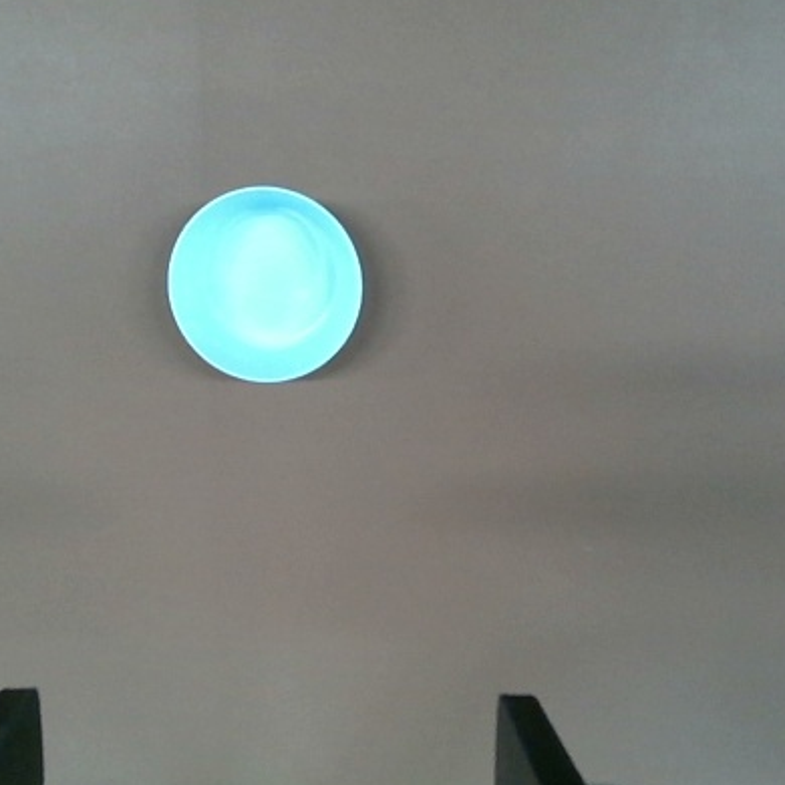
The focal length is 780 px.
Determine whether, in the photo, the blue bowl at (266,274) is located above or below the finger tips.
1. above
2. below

1.

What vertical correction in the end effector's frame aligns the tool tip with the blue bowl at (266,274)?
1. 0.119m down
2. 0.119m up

2.

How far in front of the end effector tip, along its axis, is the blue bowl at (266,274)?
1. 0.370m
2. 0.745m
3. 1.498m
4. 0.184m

1.

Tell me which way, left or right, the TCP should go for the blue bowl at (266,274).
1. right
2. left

2.

